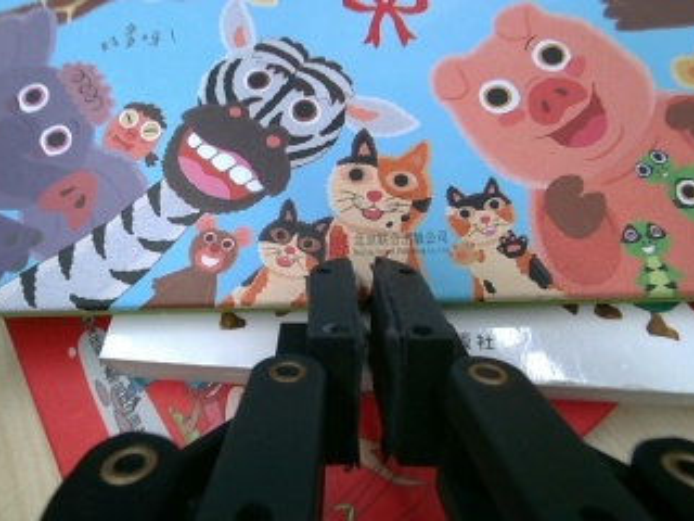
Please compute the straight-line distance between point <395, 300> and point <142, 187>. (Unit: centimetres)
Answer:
6.6 centimetres.
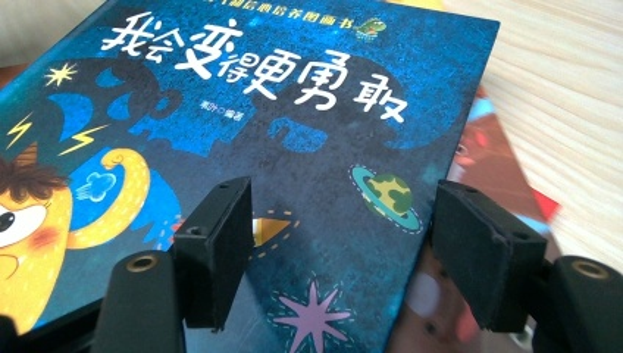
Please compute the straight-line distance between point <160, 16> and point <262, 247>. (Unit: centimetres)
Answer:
15.7 centimetres.
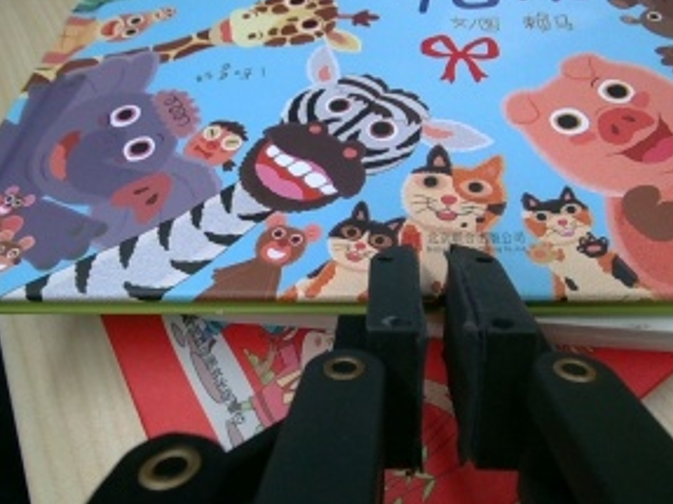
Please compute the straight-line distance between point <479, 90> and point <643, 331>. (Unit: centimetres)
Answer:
7.4 centimetres.
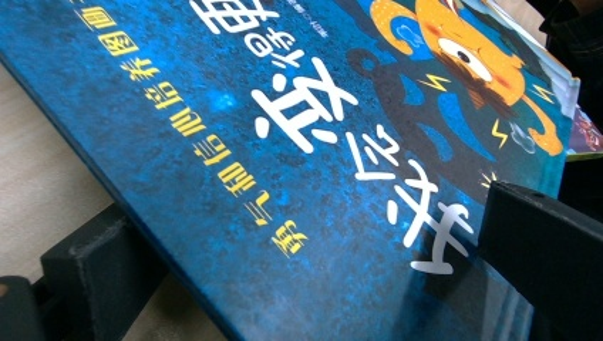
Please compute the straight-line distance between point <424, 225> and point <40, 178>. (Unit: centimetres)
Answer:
12.1 centimetres.
